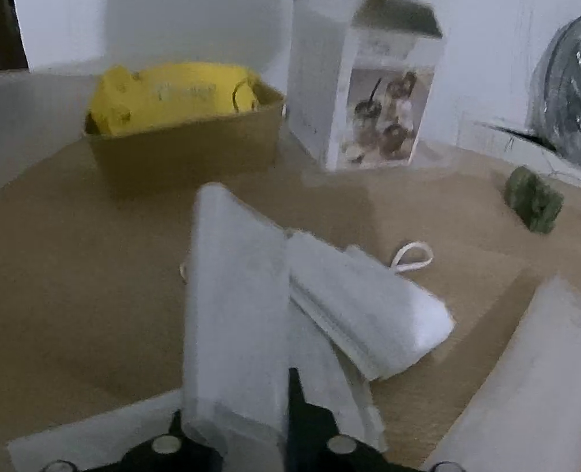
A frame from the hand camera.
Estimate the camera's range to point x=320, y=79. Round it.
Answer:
25 centimetres.
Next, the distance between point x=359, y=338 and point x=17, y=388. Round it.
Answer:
17 centimetres.
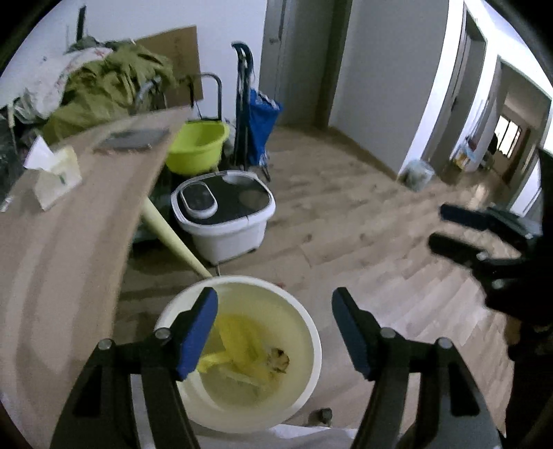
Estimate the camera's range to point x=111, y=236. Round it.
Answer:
18 centimetres.
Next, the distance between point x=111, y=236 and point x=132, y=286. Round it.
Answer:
89 centimetres.
